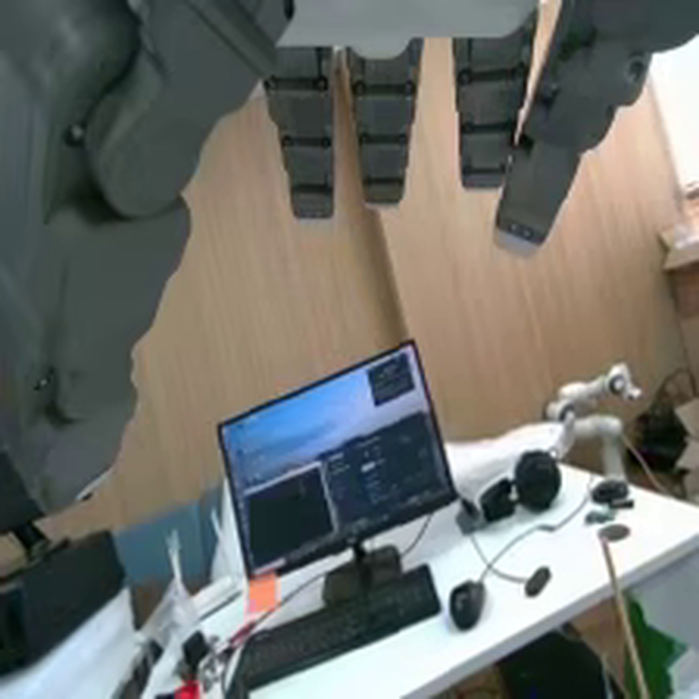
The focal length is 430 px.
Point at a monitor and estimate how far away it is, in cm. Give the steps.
Location: (344, 460)
Opposite edges: (236, 505), (434, 421)
Size in pixels = √((434 - 236)² + (505 - 421)²) = 215 px
Real size ≈ 52.3 cm
Distance from the camera = focal length · real size / size in pixels = 430 · 52.3 / 215 = 104.6 cm
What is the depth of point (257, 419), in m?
1.104
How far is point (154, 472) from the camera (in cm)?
266.5
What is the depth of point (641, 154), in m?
3.049
